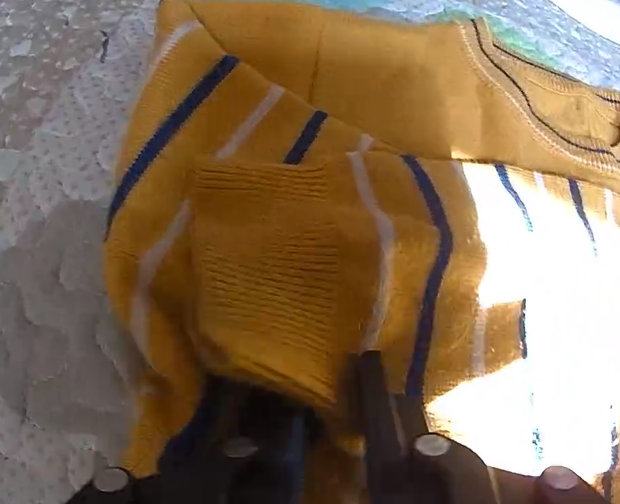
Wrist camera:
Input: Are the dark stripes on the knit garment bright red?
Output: No, the dark stripes are navy blue.
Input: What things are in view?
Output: A striped mustard-yellow knit garment, the pale textured surface under it, and my dark gripper.
Input: What's the depth to the spot at pixel (x=146, y=392)?
Output: 4.4 inches
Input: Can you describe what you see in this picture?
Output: My dark gripper is at the bottom of the view, over a mustard-yellow knit garment with navy and pale stripes that lies on a light, textured surface, with bright sunlight falling on its right side.
Input: distance from camera to the yellow striped sweater at (x=509, y=121)?
Output: 7.2 inches
Input: Range to the spot at pixel (x=321, y=381)?
Output: 3.9 inches
